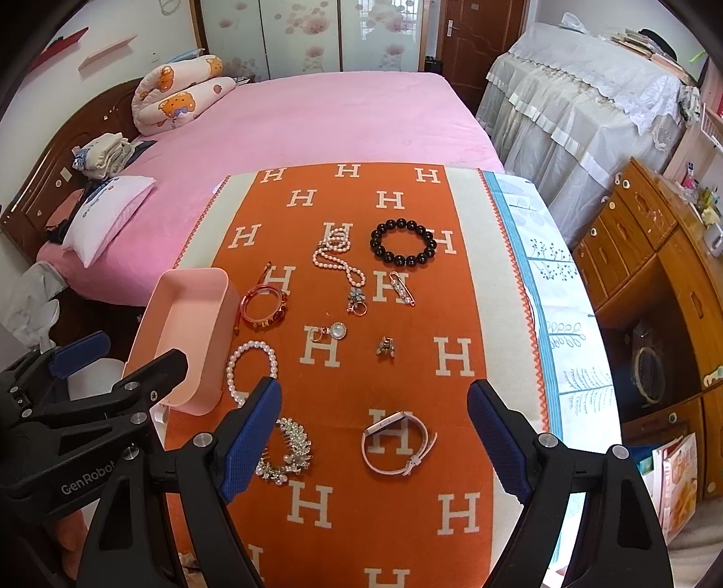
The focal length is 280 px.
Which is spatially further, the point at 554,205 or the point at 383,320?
the point at 554,205

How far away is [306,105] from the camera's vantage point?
1077 millimetres

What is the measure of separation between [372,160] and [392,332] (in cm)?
60.7

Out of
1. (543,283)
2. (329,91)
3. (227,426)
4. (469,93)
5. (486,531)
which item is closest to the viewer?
(227,426)

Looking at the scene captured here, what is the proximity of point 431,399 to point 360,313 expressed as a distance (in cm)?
12.8

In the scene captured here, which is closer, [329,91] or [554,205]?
[554,205]

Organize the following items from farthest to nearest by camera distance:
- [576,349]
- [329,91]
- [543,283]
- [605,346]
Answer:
[329,91] → [605,346] → [543,283] → [576,349]

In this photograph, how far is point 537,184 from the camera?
1232 millimetres

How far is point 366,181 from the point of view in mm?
476

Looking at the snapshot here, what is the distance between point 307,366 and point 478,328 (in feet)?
0.670

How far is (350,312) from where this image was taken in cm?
33.0

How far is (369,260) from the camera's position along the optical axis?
373 mm

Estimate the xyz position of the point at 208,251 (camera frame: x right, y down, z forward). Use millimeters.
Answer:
(-248, -72, 402)

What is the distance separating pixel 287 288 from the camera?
13.92 inches

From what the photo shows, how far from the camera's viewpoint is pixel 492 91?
1.609 metres

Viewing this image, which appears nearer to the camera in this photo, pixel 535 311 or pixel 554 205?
pixel 535 311

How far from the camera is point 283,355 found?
30.3 centimetres

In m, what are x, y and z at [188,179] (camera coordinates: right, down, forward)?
(-0.606, -0.406, 0.785)

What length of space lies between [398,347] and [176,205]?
81.5cm

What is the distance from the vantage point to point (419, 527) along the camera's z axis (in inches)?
7.71

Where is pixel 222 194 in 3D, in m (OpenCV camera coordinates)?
(-0.279, -0.203, 0.488)

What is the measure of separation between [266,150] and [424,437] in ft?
3.099

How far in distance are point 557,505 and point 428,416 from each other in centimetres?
23.0
